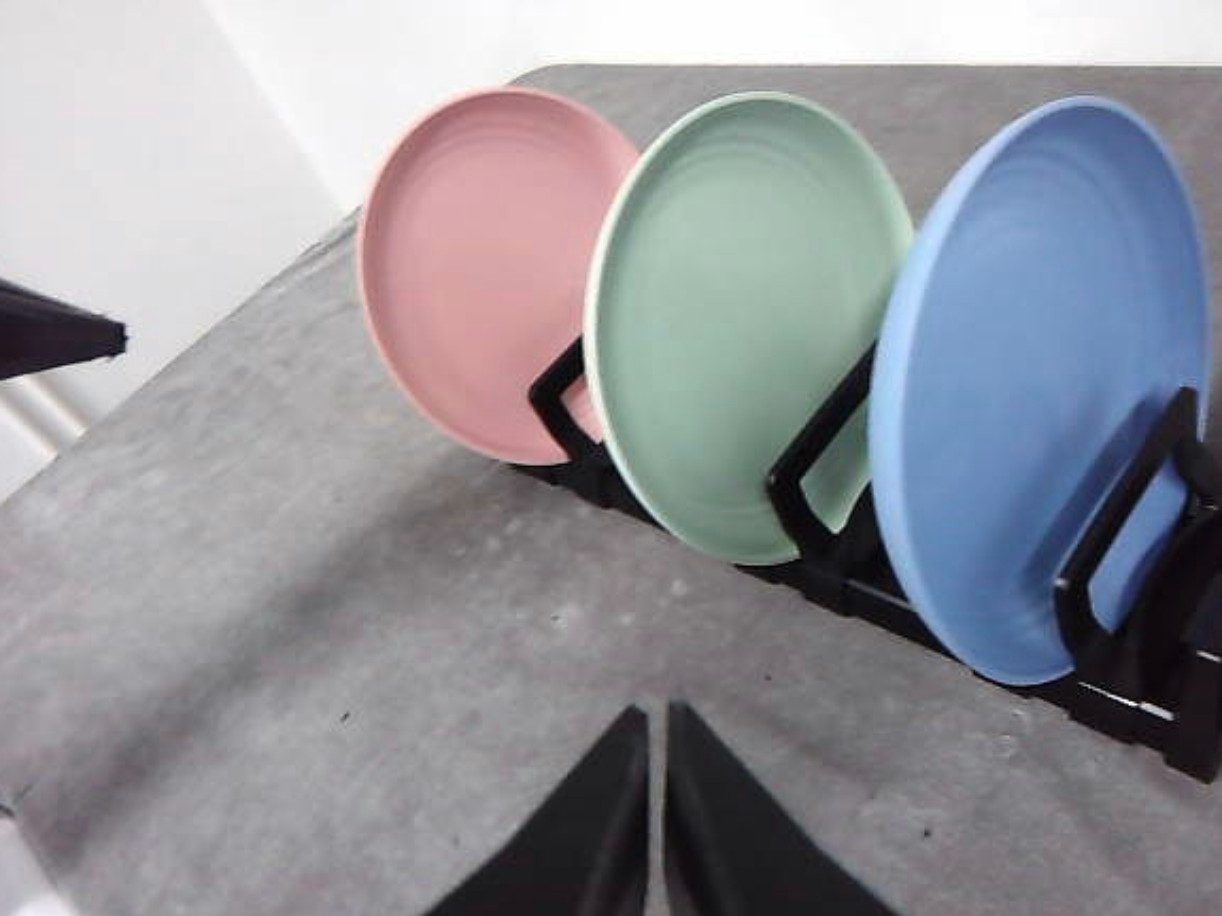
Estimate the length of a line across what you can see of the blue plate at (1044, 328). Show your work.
Real size ≈ 18.6 cm
Opposite edges: (917, 608), (1153, 129)
Size in pixels = √((1153 - 917)² + (608 - 129)²) = 534 px
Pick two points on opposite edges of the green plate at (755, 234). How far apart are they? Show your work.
Real size ≈ 18.6 cm
Opposite edges: (654, 518), (804, 100)
Size in pixels = √((804 - 654)² + (518 - 100)²) = 444 px
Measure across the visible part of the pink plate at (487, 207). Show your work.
Real size ≈ 18.3 cm
Opposite edges: (443, 427), (522, 90)
Size in pixels = √((522 - 443)² + (427 - 90)²) = 346 px
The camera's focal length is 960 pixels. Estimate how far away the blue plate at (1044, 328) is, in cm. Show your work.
Distance from the camera = focal length × real size / size in pixels = 960 × 18.6 / 534 = 33.4 cm
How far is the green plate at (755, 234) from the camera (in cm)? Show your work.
Distance from the camera = focal length × real size / size in pixels = 960 × 18.6 / 444 = 40.2 cm
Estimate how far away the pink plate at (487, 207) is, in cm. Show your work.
Distance from the camera = focal length × real size / size in pixels = 960 × 18.3 / 346 = 50.8 cm
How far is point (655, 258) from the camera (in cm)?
38.9
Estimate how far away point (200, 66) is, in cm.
140.5
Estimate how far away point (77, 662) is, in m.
0.615
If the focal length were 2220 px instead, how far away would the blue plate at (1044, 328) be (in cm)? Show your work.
Distance from the camera = focal length × real size / size in pixels = 2220 × 18.6 / 534 = 77.3 cm
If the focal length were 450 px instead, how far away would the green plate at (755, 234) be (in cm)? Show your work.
Distance from the camera = focal length × real size / size in pixels = 450 × 18.6 / 444 = 18.9 cm
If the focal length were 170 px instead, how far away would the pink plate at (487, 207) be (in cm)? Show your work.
Distance from the camera = focal length × real size / size in pixels = 170 × 18.3 / 346 = 9.0 cm
